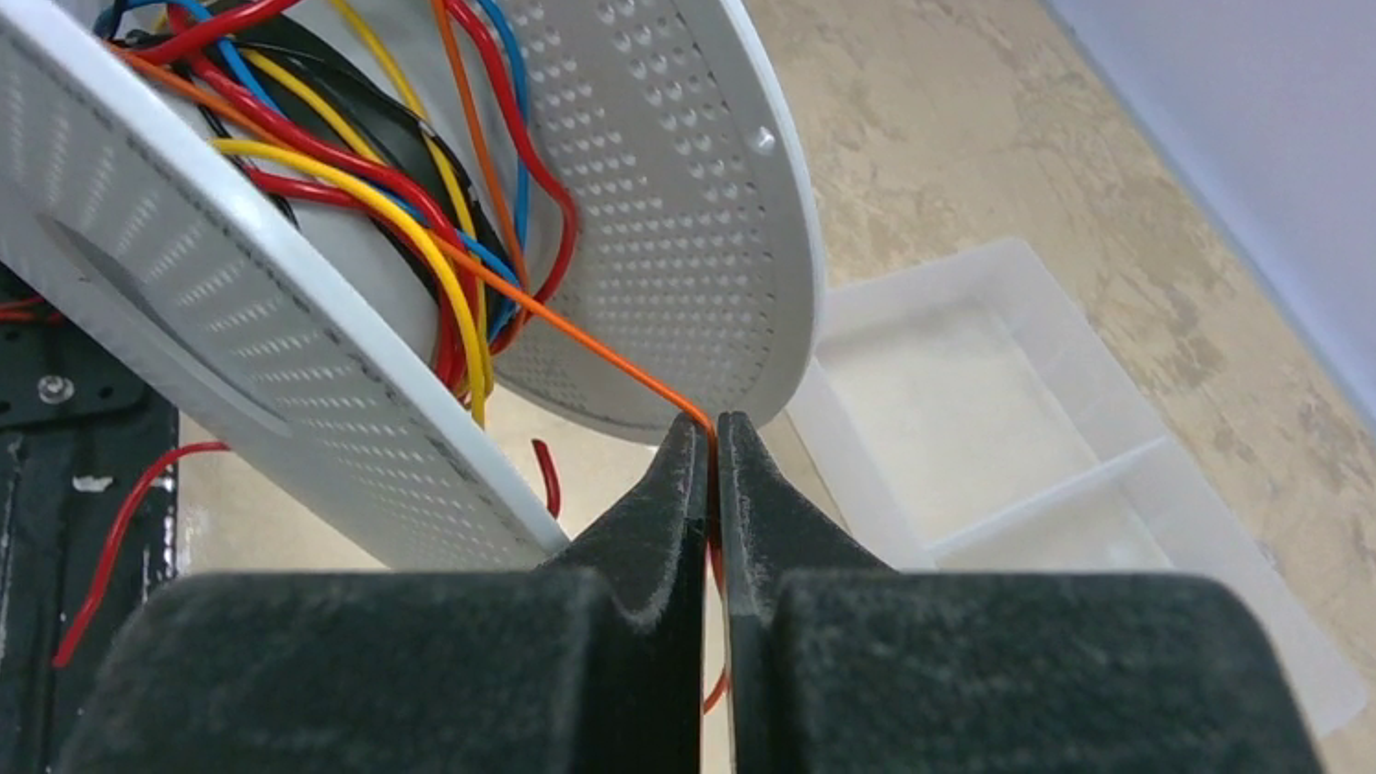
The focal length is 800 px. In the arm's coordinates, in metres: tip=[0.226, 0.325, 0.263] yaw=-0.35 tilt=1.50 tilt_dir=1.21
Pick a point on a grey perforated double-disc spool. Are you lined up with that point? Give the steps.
Grey perforated double-disc spool: pixel (74, 174)
Spot straight below the gripper: (614, 695)
Offset right in the image ≈ -0.081 m
Offset up in the image ≈ -0.009 m, ignoring height (the point only appears above the landing spot because of the viewpoint)
Image right, in the arm's axes = (cos(yaw), sin(yaw)) = (cos(-0.35), sin(-0.35)) = (0.939, -0.343)
Image up, in the arm's axes = (-sin(yaw), cos(yaw)) = (0.343, 0.939)
Move = offset right · image right + offset up · image up = -0.081 · (0.939, -0.343) + (-0.009) · (0.343, 0.939) = (-0.079, 0.019) m
Goal = tip + move = (0.226, 0.325) + (-0.079, 0.019) = (0.147, 0.344) m
Distance to move = √((-0.079)² + 0.019²) = 0.081 m
Lined up (within 0.02 m)? 0.081 ≥ 0.02, so no
